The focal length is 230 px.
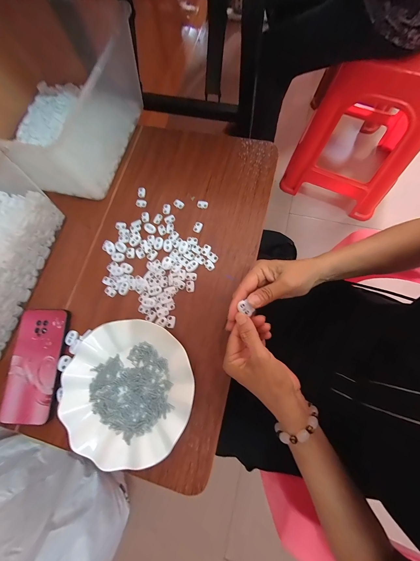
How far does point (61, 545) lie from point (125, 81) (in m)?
0.948

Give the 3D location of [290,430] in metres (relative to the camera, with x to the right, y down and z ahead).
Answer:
(0.090, 0.168, 0.254)

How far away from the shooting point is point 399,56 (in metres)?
0.528

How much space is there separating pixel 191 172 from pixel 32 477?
709 millimetres

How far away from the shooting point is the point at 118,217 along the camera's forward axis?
41.3 centimetres

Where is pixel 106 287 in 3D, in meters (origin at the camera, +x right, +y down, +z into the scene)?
(-0.174, 0.012, 0.381)

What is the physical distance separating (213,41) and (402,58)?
1.520 feet

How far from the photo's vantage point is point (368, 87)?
1.966ft

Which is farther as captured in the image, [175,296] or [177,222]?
[177,222]

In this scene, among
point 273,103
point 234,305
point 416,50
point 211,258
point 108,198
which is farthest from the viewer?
point 273,103

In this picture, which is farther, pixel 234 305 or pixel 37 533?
pixel 37 533

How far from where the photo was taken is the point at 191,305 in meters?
0.363

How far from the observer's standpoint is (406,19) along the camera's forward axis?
0.459 metres

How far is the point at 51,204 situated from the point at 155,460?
16.63 inches

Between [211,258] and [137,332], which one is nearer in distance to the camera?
[137,332]

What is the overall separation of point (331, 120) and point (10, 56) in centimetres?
83.6

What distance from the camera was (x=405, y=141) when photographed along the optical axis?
25.94 inches

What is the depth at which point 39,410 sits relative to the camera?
1.065 ft

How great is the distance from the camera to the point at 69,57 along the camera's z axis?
472mm

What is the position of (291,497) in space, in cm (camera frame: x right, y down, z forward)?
(11.7, 31.2, 32.7)

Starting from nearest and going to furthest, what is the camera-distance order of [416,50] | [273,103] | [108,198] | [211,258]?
[211,258] < [108,198] < [416,50] < [273,103]

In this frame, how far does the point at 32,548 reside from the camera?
0.410 m

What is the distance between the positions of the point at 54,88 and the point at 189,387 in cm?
66.4
